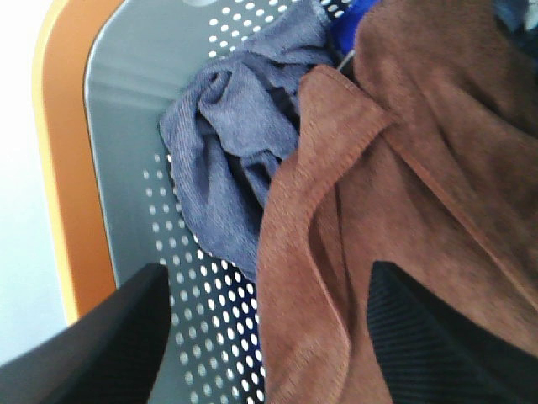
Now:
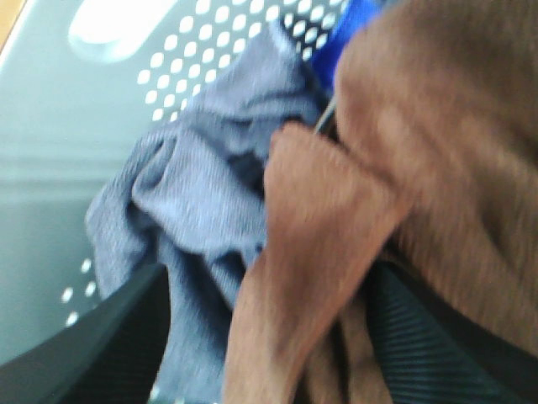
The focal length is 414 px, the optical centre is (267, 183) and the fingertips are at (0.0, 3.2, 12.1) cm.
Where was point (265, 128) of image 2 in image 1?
[294, 71]
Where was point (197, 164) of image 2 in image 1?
[248, 90]
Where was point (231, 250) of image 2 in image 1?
[259, 161]
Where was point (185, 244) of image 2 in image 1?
[232, 147]
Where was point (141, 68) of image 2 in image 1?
[213, 15]
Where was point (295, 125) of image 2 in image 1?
[324, 64]
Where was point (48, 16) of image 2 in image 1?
out of view
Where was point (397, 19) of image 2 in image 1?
out of view
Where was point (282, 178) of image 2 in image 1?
[315, 97]
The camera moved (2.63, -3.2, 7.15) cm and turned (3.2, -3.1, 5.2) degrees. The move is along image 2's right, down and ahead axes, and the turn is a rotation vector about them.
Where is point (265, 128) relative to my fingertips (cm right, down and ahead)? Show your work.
Same point in image 1: (294, 71)
Lens distortion: small
Without the rotation = (294, 71) rotated by (-3.2, 3.1, -5.2) degrees = (307, 92)
Parallax in x = 307 - 265 = 42 px
Pixels from centre = 307 - 267 = 40 px
Depth = (focal length × move right - pixels from centre × move ahead) / parallax = (414 × 2.63 - 40 × 7.15) / 42 = (1088.82 - 286) / 42 = 802.82 / 42 = 19.1 cm
Right of the camera = (x - centre x) × depth / focal length = (265 - 267) × 19.1 / 414 = -0.1 cm
Down from the camera = (y - centre y) × depth / focal length = (128 - 183) × 19.1 / 414 = -2.5 cm
From the fingertips = (right, down, depth) - fingertips = (-0.1, -2.5, 19.1) - (0.0, 3.2, 12.1) = (-0.1, -5.7, 7.0) cm
Is that point where the fingertips would close? no
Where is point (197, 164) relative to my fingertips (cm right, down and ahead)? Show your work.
Same point in image 1: (248, 90)
Lens distortion: small
Without the rotation = (248, 90) rotated by (-3.2, 3.1, -5.2) degrees = (263, 115)
Parallax in x = 263 - 197 = 66 px
Pixels from centre = 263 - 267 = -4 px
Depth = (focal length × move right - pixels from centre × move ahead) / parallax = (414 × 2.63 - (-4) × 7.15) / 66 = (1088.82 - (-28.6)) / 66 = 1117.42 / 66 = 16.9 cm
Right of the camera = (x - centre x) × depth / focal length = (197 - 267) × 16.9 / 414 = -2.9 cm
Down from the camera = (y - centre y) × depth / focal length = (164 - 183) × 16.9 / 414 = -0.8 cm
From the fingertips = (right, down, depth) - fingertips = (-2.9, -0.8, 16.9) - (0.0, 3.2, 12.1) = (-2.9, -4.0, 4.8) cm
Is that point where the fingertips would close? no
